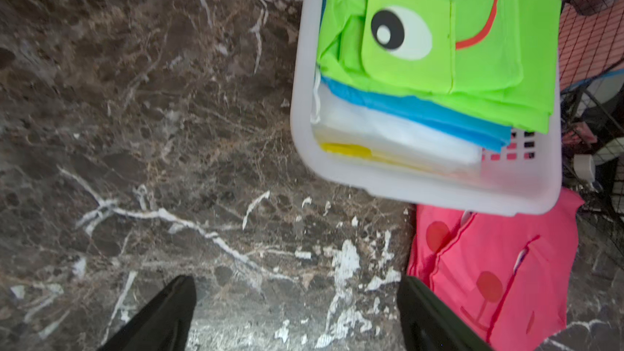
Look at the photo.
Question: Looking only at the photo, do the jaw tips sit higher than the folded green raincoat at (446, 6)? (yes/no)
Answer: no

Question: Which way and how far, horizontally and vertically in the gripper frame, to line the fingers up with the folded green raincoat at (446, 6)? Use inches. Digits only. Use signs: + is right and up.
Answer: 4.6, 3.7

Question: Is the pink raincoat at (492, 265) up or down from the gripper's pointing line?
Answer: down

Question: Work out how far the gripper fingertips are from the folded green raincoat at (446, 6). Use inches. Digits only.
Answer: 8.5

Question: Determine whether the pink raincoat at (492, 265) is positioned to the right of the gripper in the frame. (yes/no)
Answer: yes

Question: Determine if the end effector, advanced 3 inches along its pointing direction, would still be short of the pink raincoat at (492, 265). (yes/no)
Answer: yes

